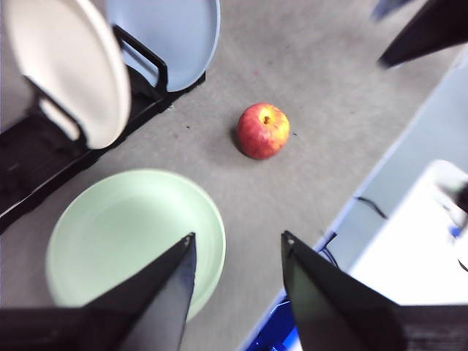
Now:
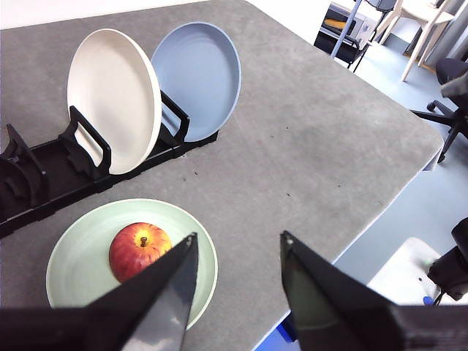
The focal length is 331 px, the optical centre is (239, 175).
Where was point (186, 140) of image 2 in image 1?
[169, 89]
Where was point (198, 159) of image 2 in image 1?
[188, 109]
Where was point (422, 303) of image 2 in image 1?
[447, 233]
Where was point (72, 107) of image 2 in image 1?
[27, 78]
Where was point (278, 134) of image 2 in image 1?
[278, 59]
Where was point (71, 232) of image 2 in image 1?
[63, 223]
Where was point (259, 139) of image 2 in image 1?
[256, 69]
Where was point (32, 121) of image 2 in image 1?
out of view
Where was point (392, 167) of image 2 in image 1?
[414, 76]
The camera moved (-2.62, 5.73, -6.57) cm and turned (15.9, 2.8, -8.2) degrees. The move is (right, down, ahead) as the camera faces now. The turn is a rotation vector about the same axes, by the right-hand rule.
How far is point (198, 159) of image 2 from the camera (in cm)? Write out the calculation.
In image 1: (188, 109)
Lens distortion: small
Corrected for the turn = (188, 109) rotated by (-15.9, -2.8, 8.2) degrees = (176, 194)
Disparity in y = 194 - 159 = 35 px
Pixels from centre = 194 - 175 = 19 px
Depth = (focal length × move down - pixels from centre × move ahead) / disparity = (331 × 5.73 - 19 × (-6.57)) / 35 = (1896.63 - (-124.83)) / 35 = 2021.46 / 35 = 57.8 cm
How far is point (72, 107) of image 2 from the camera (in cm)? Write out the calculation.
In image 1: (27, 78)
Lens distortion: small
Corrected for the turn = (27, 78) rotated by (-15.9, -2.8, 8.2) degrees = (25, 141)
Disparity in x = 25 - 72 = -47 px
Pixels from centre = 25 - 239 = -214 px
Depth = (focal length × move right - pixels from centre × move ahead) / disparity = (331 × (-2.62) - (-214) × (-6.57)) / (-47) = (-867.22 - 1405.98) / (-47) = -2273.2 / (-47) = 48.4 cm
